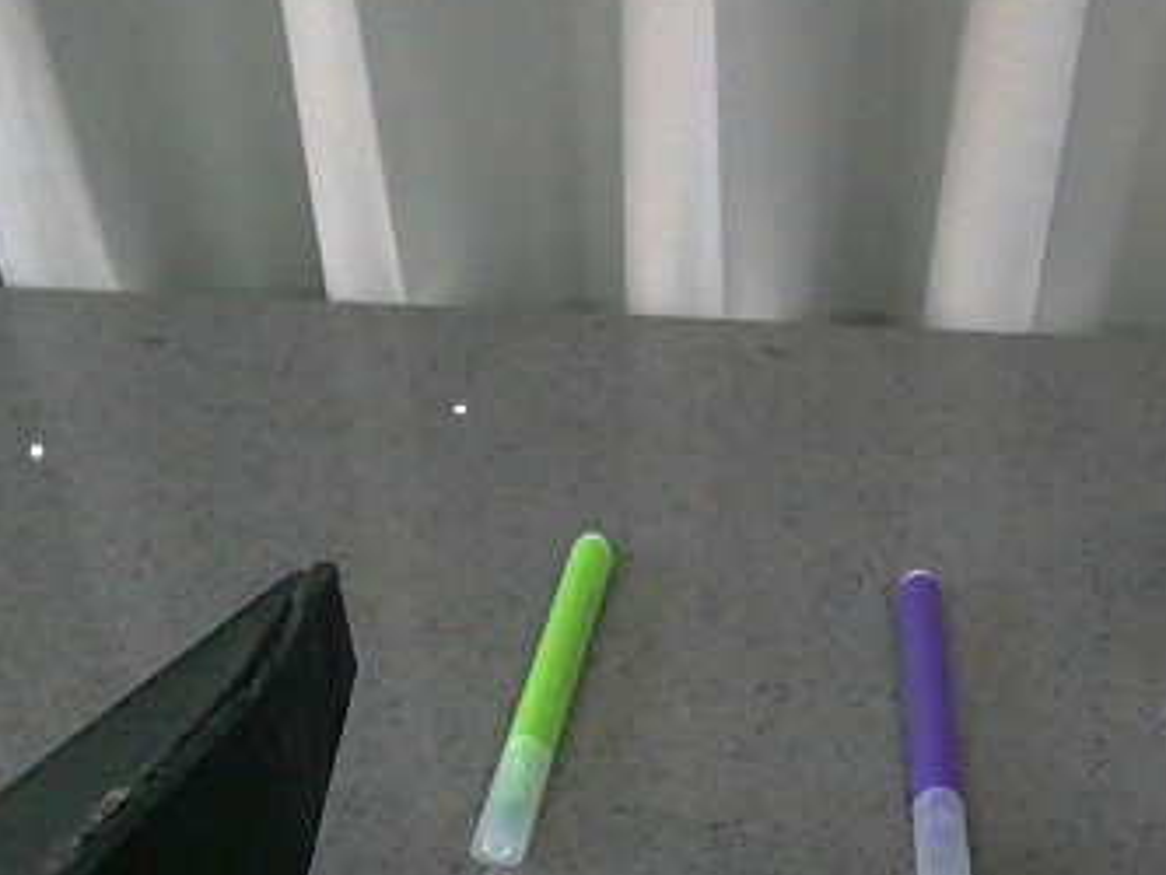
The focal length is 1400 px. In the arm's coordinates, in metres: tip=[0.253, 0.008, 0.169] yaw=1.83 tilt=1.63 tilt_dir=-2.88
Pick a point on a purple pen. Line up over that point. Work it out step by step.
Purple pen: at (933, 733)
Where the gripper would land: below the picture
Error right in the picture ≈ 0.049 m
Error up in the picture ≈ 0.258 m
Picture right, in the arm's axes = (cos(yaw), sin(yaw)) = (cos(1.83), sin(1.83)) = (-0.256, 0.967)
Picture up, in the arm's axes = (-sin(yaw), cos(yaw)) = (-0.967, -0.256)
Move = error right * picture right + error up * picture up = 0.049 * (-0.256, 0.967) + 0.258 * (-0.967, -0.256) = (-0.262, -0.019) m
New position = tip + move = (0.253, 0.008) + (-0.262, -0.019) = (-0.009, -0.011) m
Length of the move = sqrt((-0.262)^2 + (-0.019)^2) = 0.263 m
Already lined up (within 0.02 m)? 0.263 >= 0.02, so no
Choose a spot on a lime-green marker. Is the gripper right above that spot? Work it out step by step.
Lime-green marker: at (519, 778)
Where the gripper would land: below the picture
Error right in the picture ≈ -0.078 m
Error up in the picture ≈ 0.230 m
Picture right, in the arm's axes = (cos(yaw), sin(yaw)) = (cos(1.83), sin(1.83)) = (-0.256, 0.967)
Picture up, in the arm's axes = (-sin(yaw), cos(yaw)) = (-0.967, -0.256)
Move = error right * picture right + error up * picture up = -0.078 * (-0.256, 0.967) + 0.230 * (-0.967, -0.256) = (-0.202, -0.134) m
New position = tip + move = (0.253, 0.008) + (-0.202, -0.134) = (0.051, -0.126) m
Length of the move = sqrt((-0.202)^2 + (-0.134)^2) = 0.242 m
Lined up (within 0.02 m)? 0.242 >= 0.02, so no
